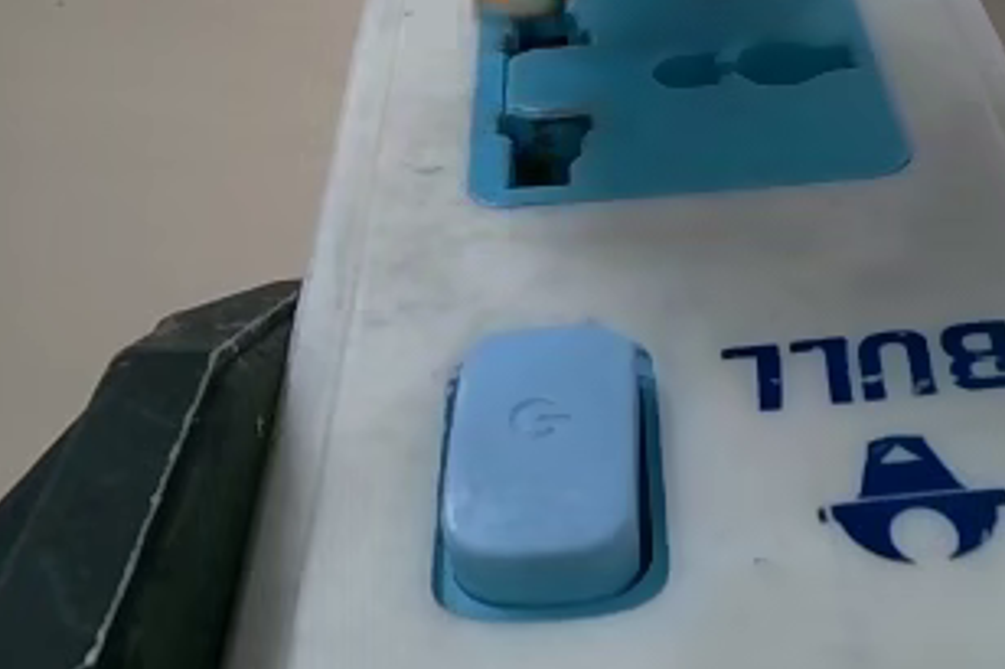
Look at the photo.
Query: Which should a helper touch first if told to work through the objects from left to right in this photo, the power strip or the pale blue switch?
Result: the pale blue switch
Query: Looking at the front of a transparency of this image, is the power strip on the left or right of the pale blue switch?
Result: right
